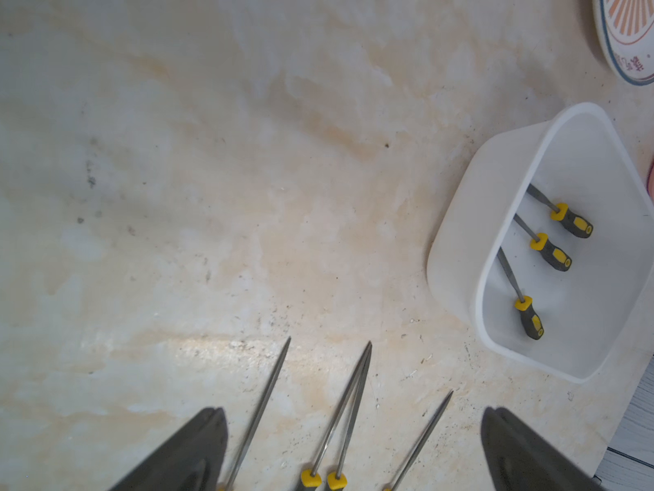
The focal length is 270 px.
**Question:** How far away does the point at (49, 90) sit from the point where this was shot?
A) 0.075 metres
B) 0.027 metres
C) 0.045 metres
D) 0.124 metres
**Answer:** D)

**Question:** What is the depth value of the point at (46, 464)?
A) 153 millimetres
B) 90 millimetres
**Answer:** A)

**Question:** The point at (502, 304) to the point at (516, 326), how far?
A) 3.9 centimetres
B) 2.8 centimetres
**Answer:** A)

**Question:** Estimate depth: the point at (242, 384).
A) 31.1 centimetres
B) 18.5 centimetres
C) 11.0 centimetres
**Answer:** B)

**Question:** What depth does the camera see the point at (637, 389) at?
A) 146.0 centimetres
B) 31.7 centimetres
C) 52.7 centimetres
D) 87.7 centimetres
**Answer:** C)

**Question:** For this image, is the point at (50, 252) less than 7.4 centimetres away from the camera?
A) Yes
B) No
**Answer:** B)

